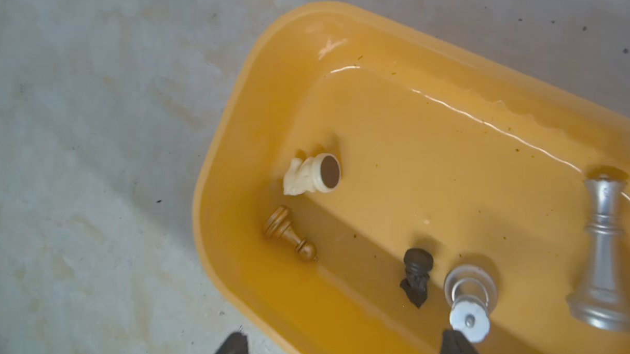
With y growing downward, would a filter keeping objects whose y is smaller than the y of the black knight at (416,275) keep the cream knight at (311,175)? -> yes
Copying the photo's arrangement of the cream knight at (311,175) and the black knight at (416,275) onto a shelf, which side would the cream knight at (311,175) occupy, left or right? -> left
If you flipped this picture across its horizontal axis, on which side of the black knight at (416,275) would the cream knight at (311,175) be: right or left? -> left
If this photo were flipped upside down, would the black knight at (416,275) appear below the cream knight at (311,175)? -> no
